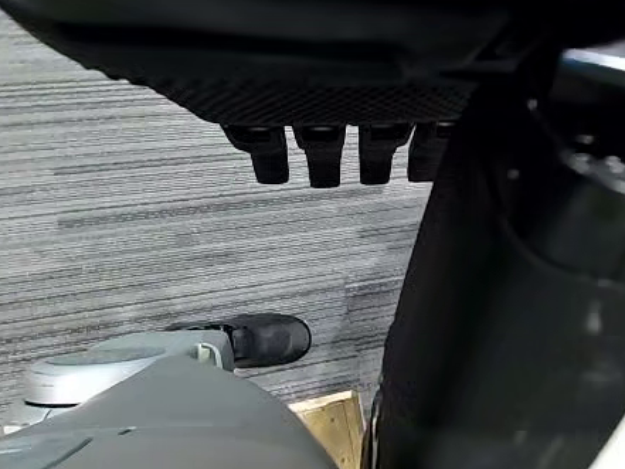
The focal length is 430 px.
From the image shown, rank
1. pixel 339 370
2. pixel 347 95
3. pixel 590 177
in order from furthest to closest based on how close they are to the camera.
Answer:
pixel 339 370 > pixel 347 95 > pixel 590 177

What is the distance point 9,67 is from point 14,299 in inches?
12.50

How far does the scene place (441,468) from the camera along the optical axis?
2.34 inches

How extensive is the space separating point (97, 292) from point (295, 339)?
264 mm

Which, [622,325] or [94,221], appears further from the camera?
[94,221]

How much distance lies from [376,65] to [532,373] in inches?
1.63

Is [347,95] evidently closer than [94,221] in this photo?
Yes

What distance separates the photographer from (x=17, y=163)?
23.72 inches

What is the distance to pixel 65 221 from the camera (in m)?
0.59

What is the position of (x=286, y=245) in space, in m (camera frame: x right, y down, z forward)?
(-0.033, 0.016, 0.614)

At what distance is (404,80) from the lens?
0.06 metres

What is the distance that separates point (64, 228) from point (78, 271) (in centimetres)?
6.0

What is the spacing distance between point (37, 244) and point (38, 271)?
3.5 centimetres

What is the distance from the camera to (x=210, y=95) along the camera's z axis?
0.241ft

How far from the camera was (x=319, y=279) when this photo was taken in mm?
608

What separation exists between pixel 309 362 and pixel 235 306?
0.13 metres

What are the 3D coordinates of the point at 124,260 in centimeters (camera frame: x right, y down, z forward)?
(-24.6, 3.4, 59.1)

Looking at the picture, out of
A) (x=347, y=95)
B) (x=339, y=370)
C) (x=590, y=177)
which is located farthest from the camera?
(x=339, y=370)

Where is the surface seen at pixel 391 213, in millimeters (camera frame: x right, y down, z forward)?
(123, -32, 639)

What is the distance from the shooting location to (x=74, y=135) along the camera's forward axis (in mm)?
616

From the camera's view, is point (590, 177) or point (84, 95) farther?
point (84, 95)

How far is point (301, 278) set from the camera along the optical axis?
606 millimetres

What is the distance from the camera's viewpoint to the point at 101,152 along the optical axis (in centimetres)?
61.6
